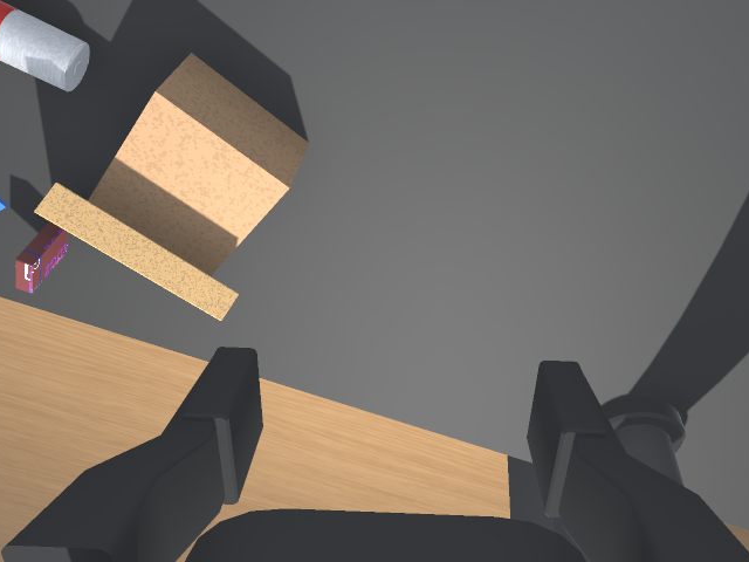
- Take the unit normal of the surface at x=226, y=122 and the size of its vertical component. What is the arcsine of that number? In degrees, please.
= 0
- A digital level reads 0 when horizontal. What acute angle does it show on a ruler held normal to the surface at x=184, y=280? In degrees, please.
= 41
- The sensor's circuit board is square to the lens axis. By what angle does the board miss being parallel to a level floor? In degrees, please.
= 42
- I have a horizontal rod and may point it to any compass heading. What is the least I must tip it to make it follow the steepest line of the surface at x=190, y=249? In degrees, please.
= 0
